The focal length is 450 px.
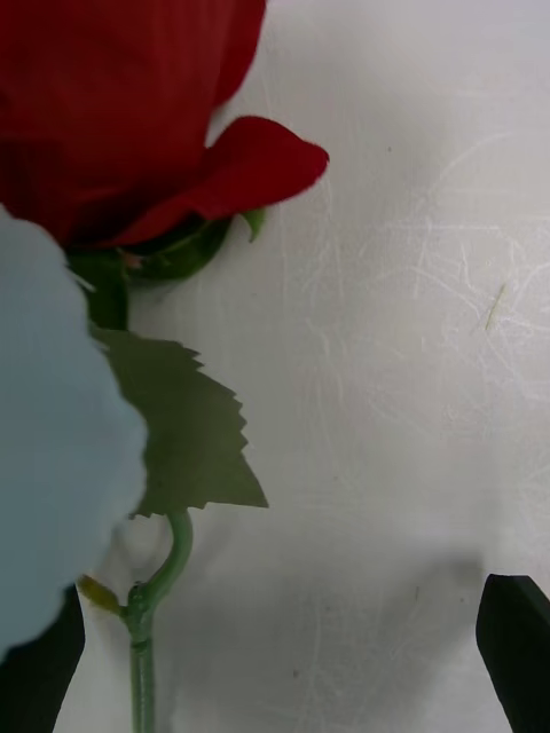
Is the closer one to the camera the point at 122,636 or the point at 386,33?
the point at 386,33

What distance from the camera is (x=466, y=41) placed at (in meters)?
0.095

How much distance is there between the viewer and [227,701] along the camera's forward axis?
0.118 meters

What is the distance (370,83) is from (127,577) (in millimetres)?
131

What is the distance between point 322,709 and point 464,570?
53mm

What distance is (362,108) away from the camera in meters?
0.097

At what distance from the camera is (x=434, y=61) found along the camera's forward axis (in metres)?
0.095

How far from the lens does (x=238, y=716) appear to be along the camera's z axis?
0.118 metres

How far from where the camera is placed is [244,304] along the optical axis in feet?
0.342

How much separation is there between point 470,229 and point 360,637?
0.102 meters

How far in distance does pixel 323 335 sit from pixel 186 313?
32mm

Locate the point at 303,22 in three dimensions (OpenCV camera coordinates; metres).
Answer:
(0.007, -0.075, 0.096)

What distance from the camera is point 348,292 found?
10.3cm

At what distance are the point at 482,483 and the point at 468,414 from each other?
0.69 inches

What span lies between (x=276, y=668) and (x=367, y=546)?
4.1cm

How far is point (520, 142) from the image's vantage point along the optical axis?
9.6 centimetres

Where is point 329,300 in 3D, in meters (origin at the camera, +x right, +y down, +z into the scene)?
(0.014, -0.015, 0.103)

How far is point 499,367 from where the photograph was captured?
0.103 m

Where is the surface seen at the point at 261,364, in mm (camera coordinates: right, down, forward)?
(-2, -1, 106)
